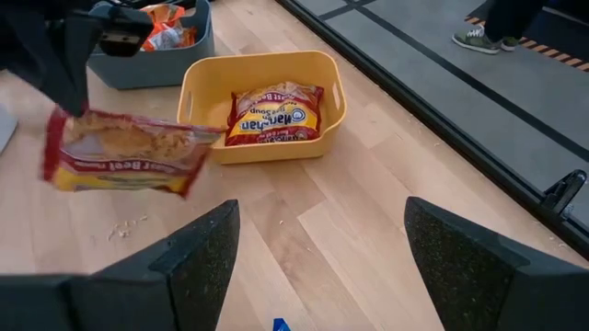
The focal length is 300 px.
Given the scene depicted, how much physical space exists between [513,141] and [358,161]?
156.0cm

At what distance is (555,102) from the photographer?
1.68 m

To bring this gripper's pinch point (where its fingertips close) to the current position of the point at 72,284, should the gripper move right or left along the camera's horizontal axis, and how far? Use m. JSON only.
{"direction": "left", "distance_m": 0.040}

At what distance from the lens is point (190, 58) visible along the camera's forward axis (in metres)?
0.46

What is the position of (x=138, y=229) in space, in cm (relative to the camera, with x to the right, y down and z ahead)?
(-18.8, 7.8, 36.4)

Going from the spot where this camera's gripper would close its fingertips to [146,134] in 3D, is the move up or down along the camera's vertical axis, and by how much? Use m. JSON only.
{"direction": "up", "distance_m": 0.046}

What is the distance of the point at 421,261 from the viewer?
3.69 inches

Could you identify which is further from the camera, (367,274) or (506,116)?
(506,116)

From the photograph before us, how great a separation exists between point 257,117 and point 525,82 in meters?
2.06

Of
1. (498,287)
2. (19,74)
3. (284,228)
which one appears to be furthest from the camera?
(284,228)

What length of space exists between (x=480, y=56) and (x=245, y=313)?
7.350ft

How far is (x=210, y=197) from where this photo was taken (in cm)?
38.7

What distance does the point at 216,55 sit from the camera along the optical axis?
556 millimetres

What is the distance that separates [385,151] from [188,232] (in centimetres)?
37.8

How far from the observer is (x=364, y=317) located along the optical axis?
303 millimetres

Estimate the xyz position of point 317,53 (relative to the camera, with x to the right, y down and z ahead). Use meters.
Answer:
(0.036, -0.158, 0.420)

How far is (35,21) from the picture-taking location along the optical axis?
214 millimetres

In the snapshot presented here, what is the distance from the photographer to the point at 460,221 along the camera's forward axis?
0.08 metres

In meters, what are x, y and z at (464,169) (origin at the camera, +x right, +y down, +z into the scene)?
(0.234, 0.005, 0.400)

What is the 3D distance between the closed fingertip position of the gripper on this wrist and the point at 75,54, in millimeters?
244

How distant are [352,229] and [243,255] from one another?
13.2 centimetres

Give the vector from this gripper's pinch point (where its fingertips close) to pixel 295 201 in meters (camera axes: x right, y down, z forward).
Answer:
(-0.005, 0.028, 0.272)

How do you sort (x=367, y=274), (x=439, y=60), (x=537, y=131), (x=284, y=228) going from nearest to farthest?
(x=367, y=274) < (x=284, y=228) < (x=537, y=131) < (x=439, y=60)

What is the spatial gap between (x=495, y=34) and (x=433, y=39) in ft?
1.19

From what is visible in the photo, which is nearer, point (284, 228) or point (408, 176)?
point (284, 228)

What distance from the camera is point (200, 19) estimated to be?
20.26 inches

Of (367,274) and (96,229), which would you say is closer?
(367,274)
